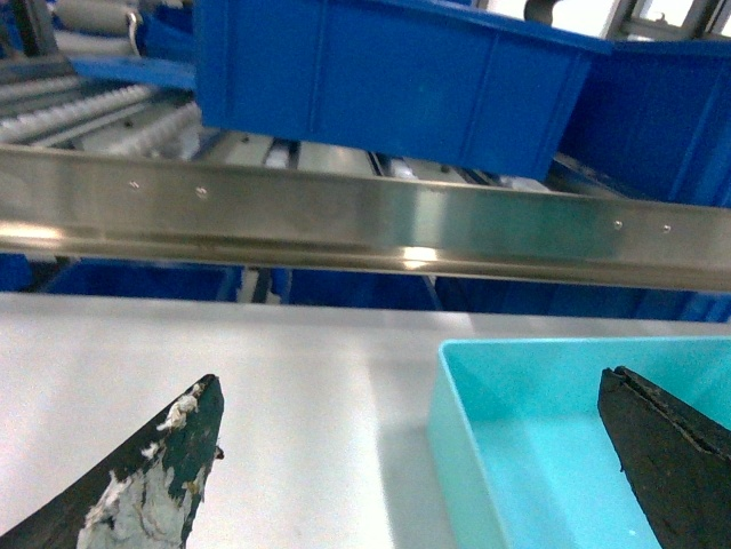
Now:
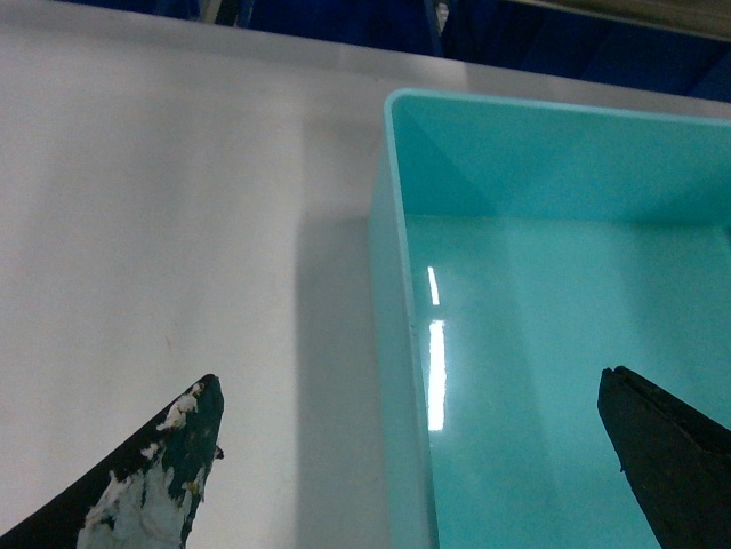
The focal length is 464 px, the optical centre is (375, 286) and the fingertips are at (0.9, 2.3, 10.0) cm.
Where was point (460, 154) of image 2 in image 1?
[487, 377]
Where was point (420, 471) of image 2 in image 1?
out of view
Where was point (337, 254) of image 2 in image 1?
[408, 455]
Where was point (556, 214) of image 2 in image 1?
[556, 411]
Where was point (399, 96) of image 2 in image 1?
[446, 344]
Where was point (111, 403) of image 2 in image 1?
out of view
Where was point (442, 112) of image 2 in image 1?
[472, 352]
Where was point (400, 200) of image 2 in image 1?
[462, 407]
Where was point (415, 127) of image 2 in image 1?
[458, 362]
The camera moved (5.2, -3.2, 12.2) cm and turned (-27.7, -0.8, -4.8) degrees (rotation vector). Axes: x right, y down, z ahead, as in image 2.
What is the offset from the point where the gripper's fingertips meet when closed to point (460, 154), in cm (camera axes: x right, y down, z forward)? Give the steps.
In image 1: (487, 377)
Lens distortion: small
With the camera's turn undone = (487, 377) rotated by (27.7, 0.8, 4.8) degrees = (498, 158)
Shift in x = 498 − 460 = 38 px
Pixels from centre = 498 − 375 = 123 px
Depth = (focal length × move right − pixels from centre × move ahead) ÷ shift = (464 × 5.2 − 123 × 12.2) ÷ 38 = (2412.8 − 1500.6) ÷ 38 = 912.2 ÷ 38 = 24.0 cm
Right of the camera = (x − centre x) × depth ÷ focal length = (460 − 375) × 24.0 ÷ 464 = 4.4 cm
Down from the camera = (y − centre y) × depth ÷ focal length = (154 − 286) × 24.0 ÷ 464 = -6.8 cm
From the fingertips = (right, down, depth) − fingertips = (4.4, -6.8, 24.0) − (0.9, 2.3, 10.0) = (3.5, -9.1, 14.0) cm
Between the fingers? no
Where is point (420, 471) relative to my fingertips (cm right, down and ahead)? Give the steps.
In image 1: out of view, so can't triangulate
Estimated depth ≈ 14.9 cm
Right of the camera = (x − centre x) × depth ÷ focal length = (420 − 375) × 14.9 ÷ 464 = 1.4 cm
Down from the camera = (y − centre y) × depth ÷ focal length = (471 − 286) × 14.9 ÷ 464 = 5.9 cm
From the fingertips = (right, down, depth) − fingertips = (1.4, 5.9, 14.9) − (0.9, 2.3, 10.0) = (0.5, 3.6, 4.9) cm
Between the fingers? no
